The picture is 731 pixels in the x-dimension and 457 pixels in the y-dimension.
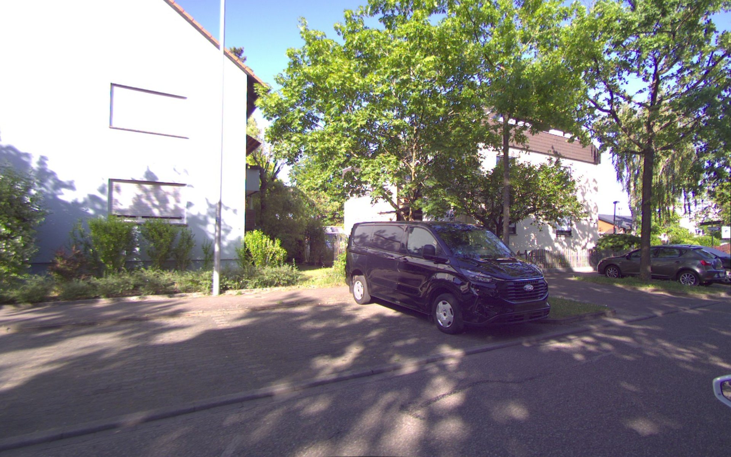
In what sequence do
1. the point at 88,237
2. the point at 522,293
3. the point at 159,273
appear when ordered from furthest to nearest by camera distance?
1. the point at 88,237
2. the point at 159,273
3. the point at 522,293

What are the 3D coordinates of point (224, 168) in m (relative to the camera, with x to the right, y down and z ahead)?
(-4.90, -2.05, 12.77)

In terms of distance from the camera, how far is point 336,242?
69.5 feet

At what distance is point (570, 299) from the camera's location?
9.20 meters

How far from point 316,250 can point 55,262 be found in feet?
42.1

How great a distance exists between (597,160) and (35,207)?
92.8ft

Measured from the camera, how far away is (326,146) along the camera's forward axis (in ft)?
29.6

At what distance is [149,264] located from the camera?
11526 mm

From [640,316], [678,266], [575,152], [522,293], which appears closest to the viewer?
[522,293]

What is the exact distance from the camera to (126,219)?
10628 millimetres

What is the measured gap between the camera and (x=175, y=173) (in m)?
12.0

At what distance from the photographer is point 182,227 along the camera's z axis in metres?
11.9

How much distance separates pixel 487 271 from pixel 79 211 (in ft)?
37.1

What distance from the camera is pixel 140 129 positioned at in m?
11.5

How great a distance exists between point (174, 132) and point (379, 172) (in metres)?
6.79

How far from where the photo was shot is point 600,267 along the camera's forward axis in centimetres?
1585

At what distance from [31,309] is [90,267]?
2.71 meters

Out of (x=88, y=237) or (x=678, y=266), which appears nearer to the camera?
(x=88, y=237)

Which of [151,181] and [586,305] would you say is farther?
[151,181]

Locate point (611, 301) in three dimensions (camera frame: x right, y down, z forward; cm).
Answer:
(610, 168, 940)

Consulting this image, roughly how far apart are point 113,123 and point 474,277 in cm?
1137

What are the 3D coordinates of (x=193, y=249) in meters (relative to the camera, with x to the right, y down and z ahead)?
(-5.71, 0.58, 12.28)

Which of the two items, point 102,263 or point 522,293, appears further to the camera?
point 102,263
